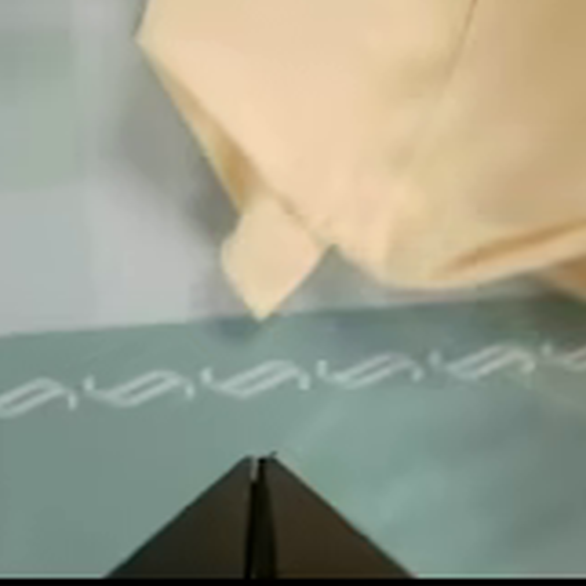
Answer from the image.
Going by depth from the camera, is the spot at x=187, y=111 the nearer one relative to the spot at x=584, y=376? Reply YES or NO.
YES
How far would I have to move to get from the spot at x=471, y=260 to the spot at x=52, y=456 in a straight line?
about 0.146m
Estimate how far from the lens the spot at x=536, y=300 is.
about 0.271m
